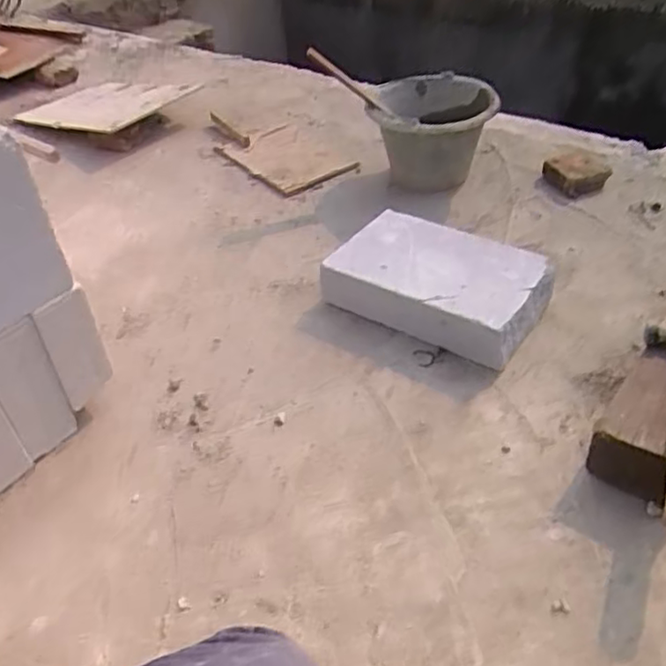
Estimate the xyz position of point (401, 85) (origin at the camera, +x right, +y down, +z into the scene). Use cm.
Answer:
(13.3, -48.4, 128.6)

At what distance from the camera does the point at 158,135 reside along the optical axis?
1.567 metres

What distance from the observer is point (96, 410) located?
2.965 ft

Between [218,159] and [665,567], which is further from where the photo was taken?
[218,159]

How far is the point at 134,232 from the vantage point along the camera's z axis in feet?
4.118

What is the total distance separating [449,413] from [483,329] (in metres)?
0.123

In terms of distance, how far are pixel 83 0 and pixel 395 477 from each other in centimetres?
227.1

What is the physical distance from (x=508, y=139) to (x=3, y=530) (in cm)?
119.6

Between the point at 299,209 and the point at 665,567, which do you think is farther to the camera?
the point at 299,209

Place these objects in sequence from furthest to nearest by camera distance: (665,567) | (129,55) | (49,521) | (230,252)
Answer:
(129,55) > (230,252) > (49,521) > (665,567)

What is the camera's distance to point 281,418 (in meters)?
0.883

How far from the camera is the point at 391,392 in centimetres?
91.1

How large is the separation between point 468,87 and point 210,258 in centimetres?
60.0

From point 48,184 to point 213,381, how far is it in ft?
2.121

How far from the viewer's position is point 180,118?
1550 millimetres

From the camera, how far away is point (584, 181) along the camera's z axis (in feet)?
4.027

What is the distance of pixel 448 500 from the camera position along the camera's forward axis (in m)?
0.779

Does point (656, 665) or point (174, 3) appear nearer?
point (656, 665)

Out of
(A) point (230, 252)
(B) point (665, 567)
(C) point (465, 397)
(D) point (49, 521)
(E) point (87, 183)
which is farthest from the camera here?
(E) point (87, 183)

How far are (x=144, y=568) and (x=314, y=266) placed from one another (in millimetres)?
582

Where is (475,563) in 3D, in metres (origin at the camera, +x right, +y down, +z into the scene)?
(0.156, 0.252, 0.719)

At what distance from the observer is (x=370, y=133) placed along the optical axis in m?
1.420

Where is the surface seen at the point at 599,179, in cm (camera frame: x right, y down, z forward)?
(50.5, -29.1, 124.6)
